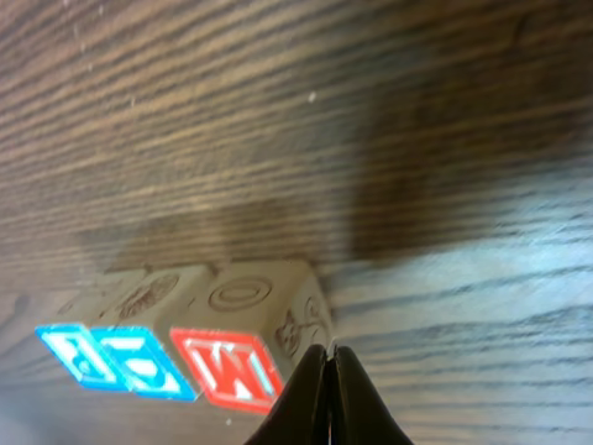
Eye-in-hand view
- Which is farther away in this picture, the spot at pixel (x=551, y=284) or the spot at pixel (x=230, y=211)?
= spot at pixel (x=230, y=211)
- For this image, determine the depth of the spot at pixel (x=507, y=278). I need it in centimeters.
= 9.3
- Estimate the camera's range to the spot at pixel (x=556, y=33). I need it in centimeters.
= 6.5
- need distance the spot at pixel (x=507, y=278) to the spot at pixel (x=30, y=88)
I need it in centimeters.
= 14.6
